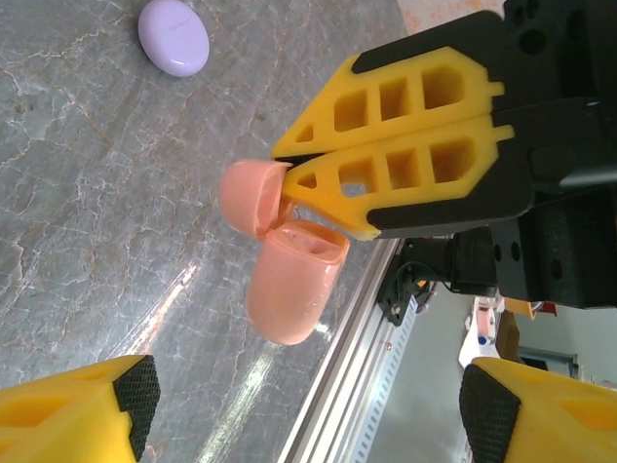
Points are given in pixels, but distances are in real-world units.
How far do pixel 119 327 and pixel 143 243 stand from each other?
0.185 feet

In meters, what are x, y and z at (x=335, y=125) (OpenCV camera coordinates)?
(0.008, -0.030, 0.109)

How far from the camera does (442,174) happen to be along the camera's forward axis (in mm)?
105

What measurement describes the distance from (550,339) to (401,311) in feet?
9.486

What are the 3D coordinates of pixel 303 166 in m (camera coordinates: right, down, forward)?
(-0.001, -0.019, 0.112)

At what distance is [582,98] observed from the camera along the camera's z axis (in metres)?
0.084

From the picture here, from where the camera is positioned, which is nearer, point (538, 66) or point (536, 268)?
point (538, 66)

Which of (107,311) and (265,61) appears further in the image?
(265,61)

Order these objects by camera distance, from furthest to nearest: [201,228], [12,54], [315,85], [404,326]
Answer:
[404,326], [315,85], [201,228], [12,54]

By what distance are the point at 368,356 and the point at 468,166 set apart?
1.399 ft

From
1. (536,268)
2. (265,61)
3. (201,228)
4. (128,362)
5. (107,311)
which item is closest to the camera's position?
(128,362)

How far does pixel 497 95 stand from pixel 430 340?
61.4 centimetres

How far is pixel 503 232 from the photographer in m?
0.137

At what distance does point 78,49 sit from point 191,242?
14.0 cm

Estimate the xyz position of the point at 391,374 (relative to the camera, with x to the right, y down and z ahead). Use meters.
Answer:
(0.115, 0.199, 0.532)

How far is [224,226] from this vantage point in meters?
0.308

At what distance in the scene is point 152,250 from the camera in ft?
0.852

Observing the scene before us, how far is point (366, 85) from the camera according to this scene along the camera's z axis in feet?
0.341

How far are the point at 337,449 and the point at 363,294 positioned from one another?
177mm

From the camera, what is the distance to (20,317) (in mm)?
201

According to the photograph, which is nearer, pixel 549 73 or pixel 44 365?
pixel 549 73

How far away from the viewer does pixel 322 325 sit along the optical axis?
16.08 inches

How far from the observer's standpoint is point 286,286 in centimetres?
9.2
